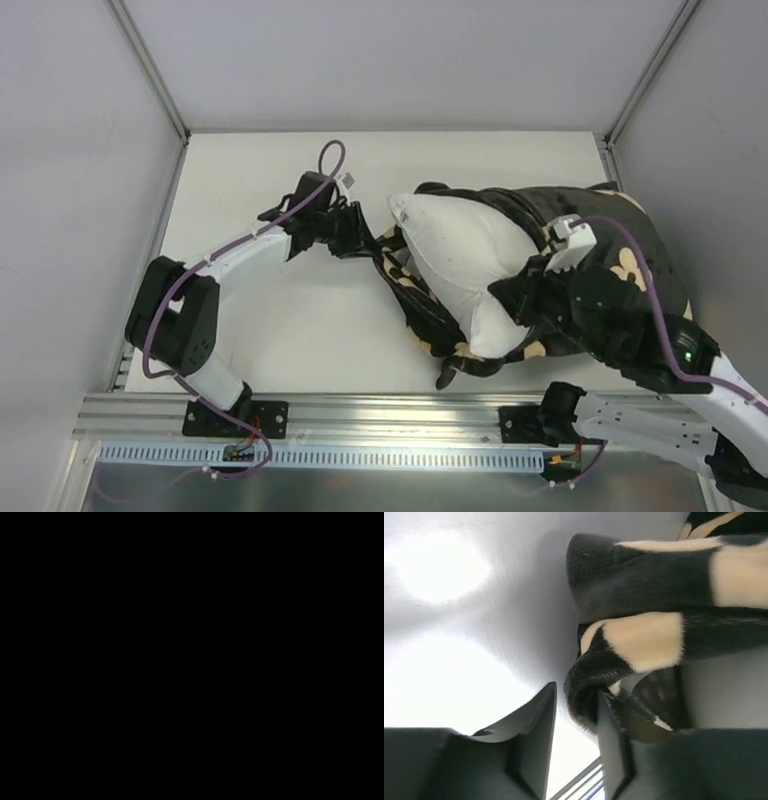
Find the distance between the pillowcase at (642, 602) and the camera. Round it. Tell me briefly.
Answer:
Estimated at 0.13 m.
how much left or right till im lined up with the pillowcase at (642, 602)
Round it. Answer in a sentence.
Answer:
It comes to 0.04 m right.
